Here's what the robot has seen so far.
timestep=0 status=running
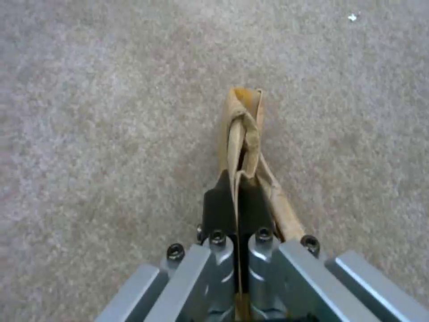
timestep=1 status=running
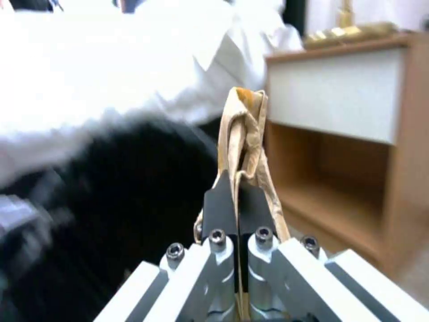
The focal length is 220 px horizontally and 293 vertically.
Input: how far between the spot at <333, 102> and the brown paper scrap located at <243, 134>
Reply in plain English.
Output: Straight-line distance, the spot at <333, 102> to the brown paper scrap located at <243, 134>: 51.3 centimeters.
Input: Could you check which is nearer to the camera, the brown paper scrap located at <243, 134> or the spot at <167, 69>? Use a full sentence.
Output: When the brown paper scrap located at <243, 134> and the spot at <167, 69> are compared by distance to the camera, the closer is the brown paper scrap located at <243, 134>.
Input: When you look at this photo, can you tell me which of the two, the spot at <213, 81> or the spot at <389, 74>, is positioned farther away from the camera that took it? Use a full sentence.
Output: Out of the spot at <213, 81> and the spot at <389, 74>, the one further from the camera is the spot at <213, 81>.
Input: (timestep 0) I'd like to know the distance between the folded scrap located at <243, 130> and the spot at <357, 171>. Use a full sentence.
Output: A string stretched from the folded scrap located at <243, 130> to the spot at <357, 171> would measure 9.7 centimeters.
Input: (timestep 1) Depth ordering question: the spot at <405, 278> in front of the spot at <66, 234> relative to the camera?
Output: No
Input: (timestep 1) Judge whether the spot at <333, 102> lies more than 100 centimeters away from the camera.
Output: No
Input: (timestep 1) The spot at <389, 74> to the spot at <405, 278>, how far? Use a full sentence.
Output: The spot at <389, 74> and the spot at <405, 278> sit about 38.6 centimeters from each other.
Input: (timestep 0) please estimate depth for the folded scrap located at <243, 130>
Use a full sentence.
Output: The folded scrap located at <243, 130> sits 12.7 centimeters from the camera.
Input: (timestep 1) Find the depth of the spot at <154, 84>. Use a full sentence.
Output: Looking through the camera, the spot at <154, 84> is about 56.9 centimeters away.
